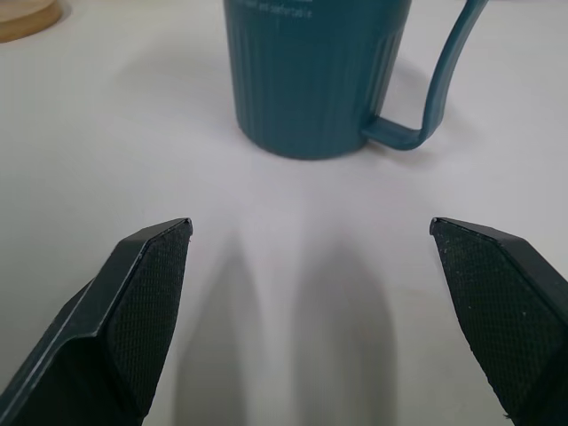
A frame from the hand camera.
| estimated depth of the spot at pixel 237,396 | 9.8 centimetres |
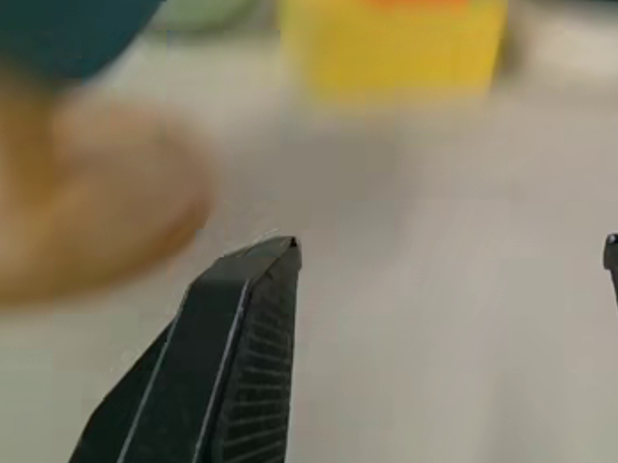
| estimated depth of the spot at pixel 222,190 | 30.1 centimetres |
